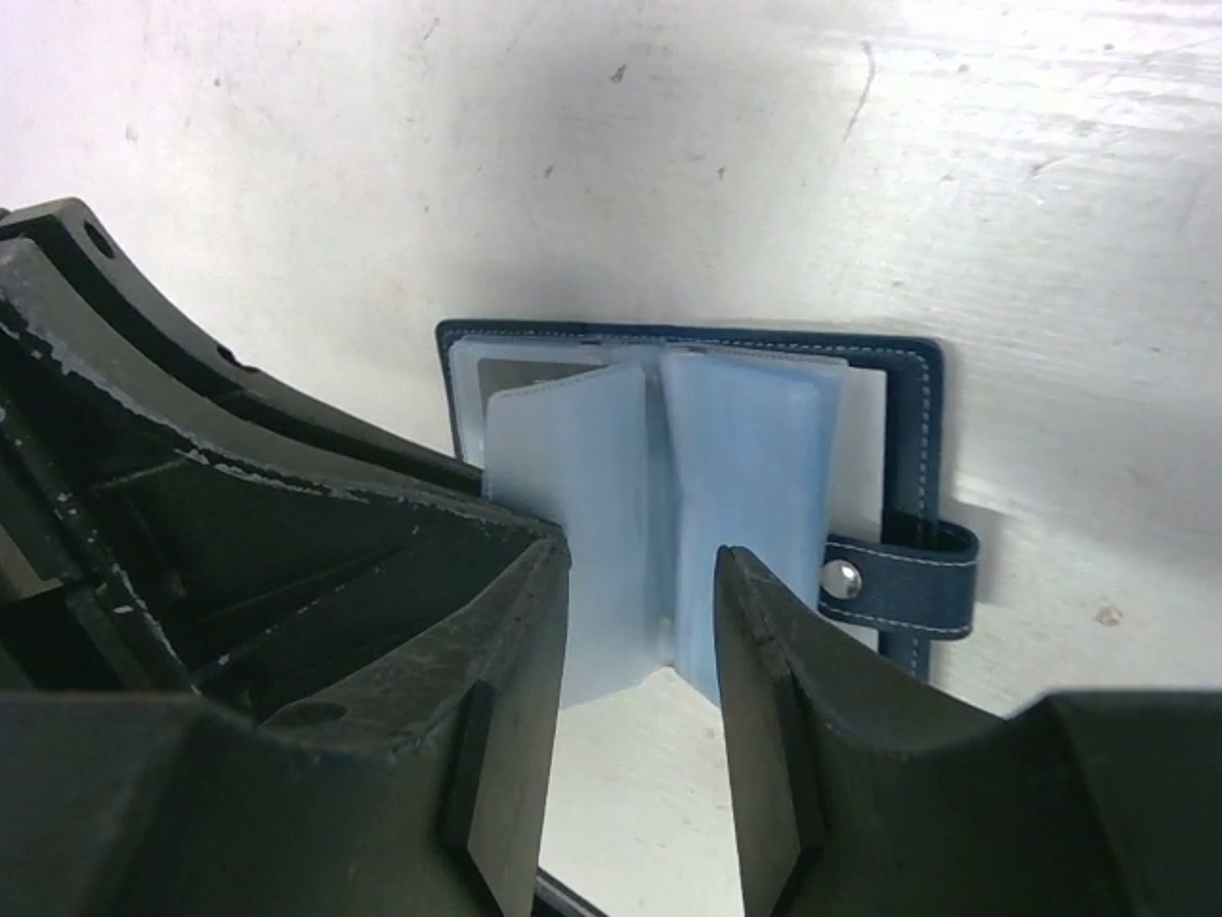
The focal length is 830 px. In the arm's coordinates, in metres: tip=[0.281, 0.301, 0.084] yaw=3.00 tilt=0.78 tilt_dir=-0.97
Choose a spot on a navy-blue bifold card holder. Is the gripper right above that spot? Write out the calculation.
Navy-blue bifold card holder: pixel (686, 440)
Spot straight below the gripper: (767, 474)
Error right in the picture ≈ -0.026 m
Error up in the picture ≈ 0.002 m
Picture right, in the arm's axes = (cos(yaw), sin(yaw)) = (cos(3.00), sin(3.00)) = (-0.990, 0.141)
Picture up, in the arm's axes = (-sin(yaw), cos(yaw)) = (-0.141, -0.990)
Move = error right × picture right + error up × picture up = -0.026 × (-0.990, 0.141) + 0.002 × (-0.141, -0.990) = (0.025, -0.006) m
New position = tip + move = (0.281, 0.301) + (0.025, -0.006) = (0.306, 0.295) m
Distance to move = √(0.025² + (-0.006)²) = 0.026 m
Lined up (within 0.02 m)? 0.026 ≥ 0.02, so no
